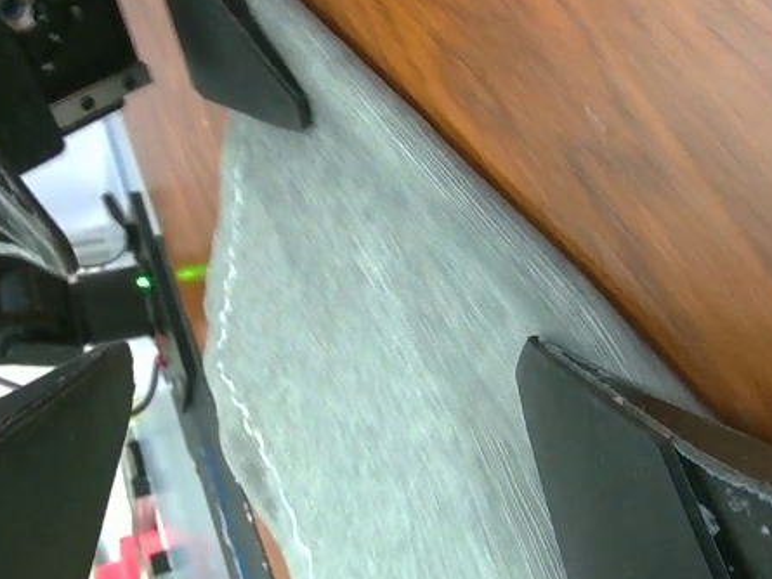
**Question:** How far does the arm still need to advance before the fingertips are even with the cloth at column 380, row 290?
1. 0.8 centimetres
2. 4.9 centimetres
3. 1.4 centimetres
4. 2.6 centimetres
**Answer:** 2

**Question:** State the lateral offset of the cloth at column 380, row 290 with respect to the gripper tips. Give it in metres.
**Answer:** Right by 0.017 metres

